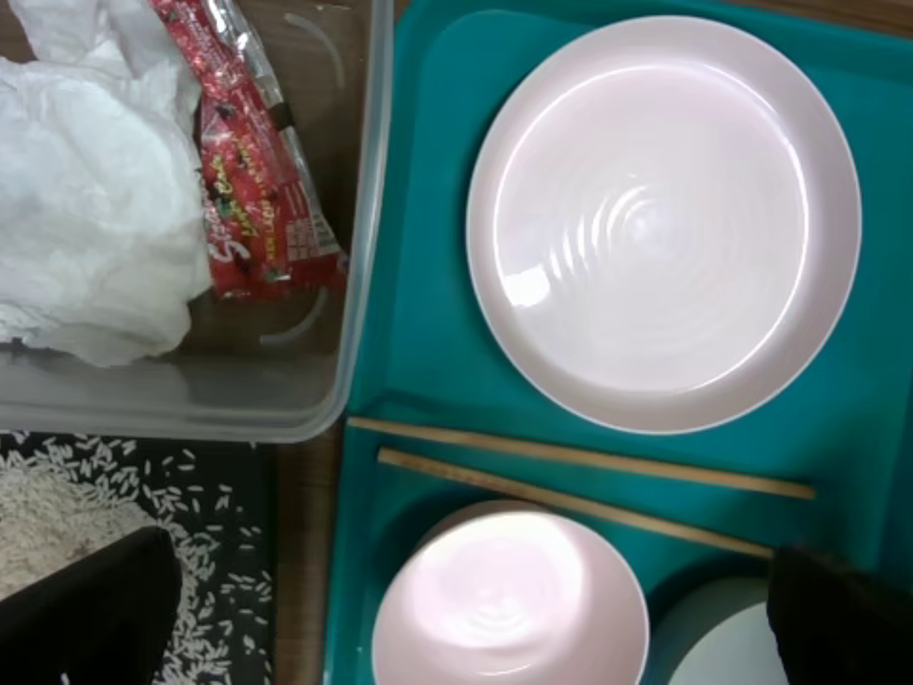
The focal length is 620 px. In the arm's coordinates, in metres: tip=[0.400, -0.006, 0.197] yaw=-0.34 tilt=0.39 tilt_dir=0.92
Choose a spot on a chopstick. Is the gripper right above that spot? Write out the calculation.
Chopstick: at (541, 450)
Spot straight below the gripper: (421, 379)
Gap right in the picture: about 0.058 m
Gap up in the picture: about -0.035 m
Picture right, in the arm's axes = (cos(yaw), sin(yaw)) = (cos(-0.34), sin(-0.34)) = (0.943, -0.333)
Picture up, in the arm's axes = (-sin(yaw), cos(yaw)) = (0.333, 0.943)
Move = gap right * picture right + gap up * picture up = 0.058 * (0.943, -0.333) + (-0.035) * (0.333, 0.943) = (0.043, -0.052) m
New position = tip + move = (0.400, -0.006) + (0.043, -0.052) = (0.443, -0.058) m
Length of the move = sqrt(0.043^2 + (-0.052)^2) = 0.067 m
Lined up (within 0.02 m)? 0.067 >= 0.02, so no
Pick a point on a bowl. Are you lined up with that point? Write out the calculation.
Bowl: at (510, 607)
Spot straight below the gripper: (421, 379)
Gap right in the picture: about 0.045 m
Gap up in the picture: about -0.115 m
Picture right, in the arm's axes = (cos(yaw), sin(yaw)) = (cos(-0.34), sin(-0.34)) = (0.943, -0.333)
Picture up, in the arm's axes = (-sin(yaw), cos(yaw)) = (0.333, 0.943)
Move = gap right * picture right + gap up * picture up = 0.045 * (0.943, -0.333) + (-0.115) * (0.333, 0.943) = (0.004, -0.123) m
New position = tip + move = (0.400, -0.006) + (0.004, -0.123) = (0.404, -0.129) m
Length of the move = sqrt(0.004^2 + (-0.123)^2) = 0.123 m
Lined up (within 0.02 m)? 0.123 >= 0.02, so no
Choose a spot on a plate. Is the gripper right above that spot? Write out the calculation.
Plate: at (662, 200)
Spot straight below the gripper: (421, 379)
Gap right in the picture: about 0.116 m
Gap up in the picture: about 0.087 m
Picture right, in the arm's axes = (cos(yaw), sin(yaw)) = (cos(-0.34), sin(-0.34)) = (0.943, -0.333)
Picture up, in the arm's axes = (-sin(yaw), cos(yaw)) = (0.333, 0.943)
Move = gap right * picture right + gap up * picture up = 0.116 * (0.943, -0.333) + 0.087 * (0.333, 0.943) = (0.138, 0.043) m
New position = tip + move = (0.400, -0.006) + (0.138, 0.043) = (0.538, 0.037) m
Length of the move = sqrt(0.138^2 + 0.043^2) = 0.145 m
Lined up (within 0.02 m)? 0.145 >= 0.02, so no
